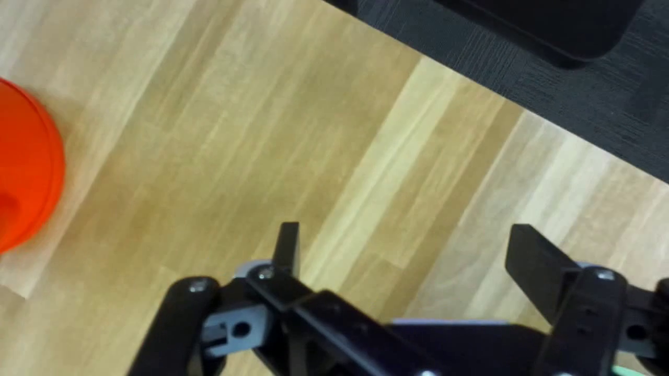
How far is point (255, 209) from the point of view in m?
0.23

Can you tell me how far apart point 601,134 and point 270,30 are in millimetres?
1058

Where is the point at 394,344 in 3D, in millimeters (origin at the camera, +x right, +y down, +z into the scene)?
(12, 31, 77)

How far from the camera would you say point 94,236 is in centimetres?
23.6

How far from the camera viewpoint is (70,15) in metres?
0.24

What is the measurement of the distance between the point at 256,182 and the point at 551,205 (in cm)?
17.5

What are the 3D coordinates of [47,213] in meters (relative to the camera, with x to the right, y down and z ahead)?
(-0.170, 0.014, 0.228)

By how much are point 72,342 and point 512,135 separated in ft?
0.97

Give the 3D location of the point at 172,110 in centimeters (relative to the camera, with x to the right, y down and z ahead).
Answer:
(-9.9, -4.9, 23.5)

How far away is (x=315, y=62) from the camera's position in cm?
23.1

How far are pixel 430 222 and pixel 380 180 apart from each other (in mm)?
39

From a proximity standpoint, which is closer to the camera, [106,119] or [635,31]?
[106,119]

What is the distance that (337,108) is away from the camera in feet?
0.76

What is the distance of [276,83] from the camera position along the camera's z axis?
23.2 cm

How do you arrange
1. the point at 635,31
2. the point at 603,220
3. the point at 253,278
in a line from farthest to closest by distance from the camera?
the point at 635,31 → the point at 603,220 → the point at 253,278

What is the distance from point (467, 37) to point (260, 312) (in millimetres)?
1051

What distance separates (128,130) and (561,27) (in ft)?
0.86

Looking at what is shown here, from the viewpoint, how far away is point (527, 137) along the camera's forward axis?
225 millimetres

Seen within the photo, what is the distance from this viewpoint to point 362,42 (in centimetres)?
23.0

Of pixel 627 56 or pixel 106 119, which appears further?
pixel 627 56

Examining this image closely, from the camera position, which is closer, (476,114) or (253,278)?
(253,278)

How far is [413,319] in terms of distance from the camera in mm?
226

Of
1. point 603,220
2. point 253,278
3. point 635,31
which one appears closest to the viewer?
point 253,278
